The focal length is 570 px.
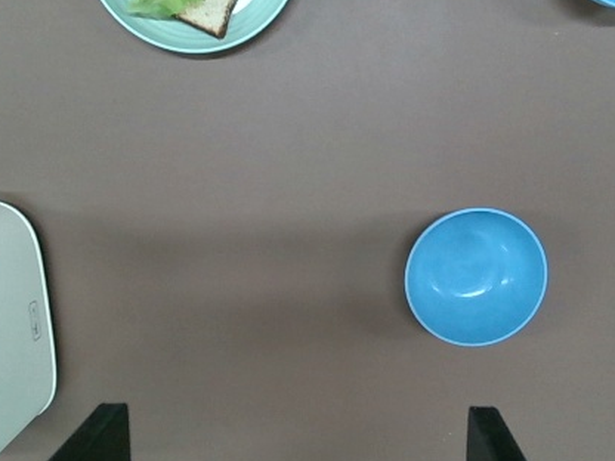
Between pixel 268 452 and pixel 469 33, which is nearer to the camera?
pixel 469 33

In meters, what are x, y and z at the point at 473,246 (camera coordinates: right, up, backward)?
(0.168, -0.015, -0.571)

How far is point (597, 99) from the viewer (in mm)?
544

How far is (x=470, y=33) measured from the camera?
0.536 m

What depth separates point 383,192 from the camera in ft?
1.878

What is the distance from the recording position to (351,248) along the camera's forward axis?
58.5 cm

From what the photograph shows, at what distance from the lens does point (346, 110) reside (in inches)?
21.92

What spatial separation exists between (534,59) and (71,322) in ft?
1.772

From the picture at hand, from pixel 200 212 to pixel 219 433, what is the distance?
243 mm

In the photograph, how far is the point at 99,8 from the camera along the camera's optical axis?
0.546 meters

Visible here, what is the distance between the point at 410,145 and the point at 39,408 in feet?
1.494

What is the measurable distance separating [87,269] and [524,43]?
492mm

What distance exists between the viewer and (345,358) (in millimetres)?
610

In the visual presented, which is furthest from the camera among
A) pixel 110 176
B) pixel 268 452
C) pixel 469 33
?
pixel 268 452

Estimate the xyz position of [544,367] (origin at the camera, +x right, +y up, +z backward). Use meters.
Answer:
(0.253, -0.146, -0.604)

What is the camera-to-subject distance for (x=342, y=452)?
0.632 metres

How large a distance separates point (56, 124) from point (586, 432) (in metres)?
0.641

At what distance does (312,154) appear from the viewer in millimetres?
567

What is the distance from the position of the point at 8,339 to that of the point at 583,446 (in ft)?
1.944

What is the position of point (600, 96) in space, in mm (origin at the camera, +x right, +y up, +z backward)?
(290, 132, -544)

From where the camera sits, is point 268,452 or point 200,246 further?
point 268,452

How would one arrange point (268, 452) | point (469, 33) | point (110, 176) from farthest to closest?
point (268, 452) → point (110, 176) → point (469, 33)

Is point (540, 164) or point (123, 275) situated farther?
point (123, 275)
